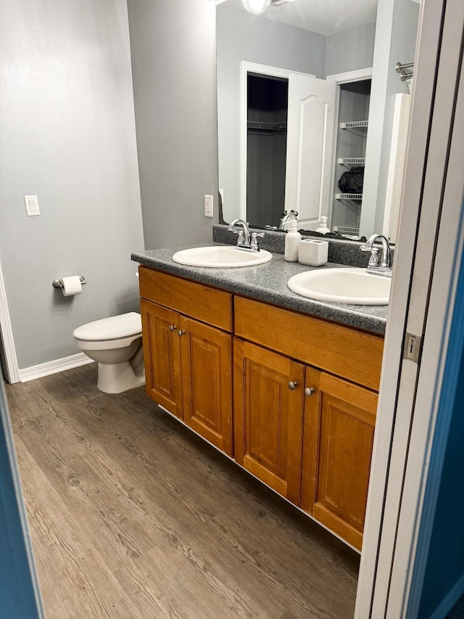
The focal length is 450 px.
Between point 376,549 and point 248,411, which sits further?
point 248,411

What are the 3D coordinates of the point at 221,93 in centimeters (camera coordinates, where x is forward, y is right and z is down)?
(233, -5, -111)

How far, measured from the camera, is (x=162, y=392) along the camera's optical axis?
7.51ft

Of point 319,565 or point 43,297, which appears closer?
point 319,565

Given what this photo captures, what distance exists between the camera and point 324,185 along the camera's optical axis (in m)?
1.97

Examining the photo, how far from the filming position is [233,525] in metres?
1.71

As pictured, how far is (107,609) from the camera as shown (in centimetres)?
140

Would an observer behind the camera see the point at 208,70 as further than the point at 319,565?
Yes

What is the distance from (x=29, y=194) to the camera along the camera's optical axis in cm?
264

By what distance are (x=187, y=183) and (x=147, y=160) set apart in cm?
45

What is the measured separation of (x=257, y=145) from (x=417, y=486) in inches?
69.3

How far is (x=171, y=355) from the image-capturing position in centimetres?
213

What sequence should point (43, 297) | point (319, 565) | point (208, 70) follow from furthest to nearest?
point (43, 297) → point (208, 70) → point (319, 565)

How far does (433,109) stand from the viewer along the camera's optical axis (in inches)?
32.6

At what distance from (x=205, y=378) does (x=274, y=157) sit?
110cm

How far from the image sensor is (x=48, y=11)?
248cm

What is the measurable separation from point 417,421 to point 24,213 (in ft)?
8.04

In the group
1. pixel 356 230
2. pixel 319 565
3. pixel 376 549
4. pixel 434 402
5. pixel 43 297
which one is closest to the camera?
pixel 434 402

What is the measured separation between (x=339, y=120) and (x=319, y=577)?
66.8 inches

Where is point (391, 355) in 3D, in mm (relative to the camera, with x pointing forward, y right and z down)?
(989, 348, 101)

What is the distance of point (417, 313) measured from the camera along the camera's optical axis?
0.93 m

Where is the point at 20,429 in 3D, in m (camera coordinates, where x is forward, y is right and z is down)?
(2.33, -1.08, 0.62)

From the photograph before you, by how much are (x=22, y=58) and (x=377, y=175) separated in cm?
202
